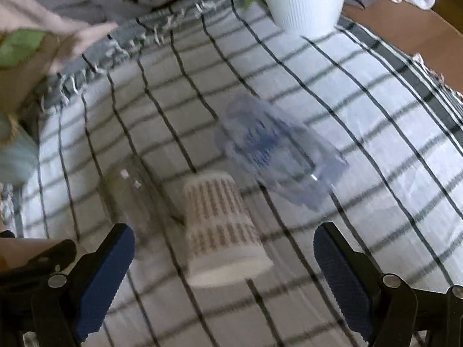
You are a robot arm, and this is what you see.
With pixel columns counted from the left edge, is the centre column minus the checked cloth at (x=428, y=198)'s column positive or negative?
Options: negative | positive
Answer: negative
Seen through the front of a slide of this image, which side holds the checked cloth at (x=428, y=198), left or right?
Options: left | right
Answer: right
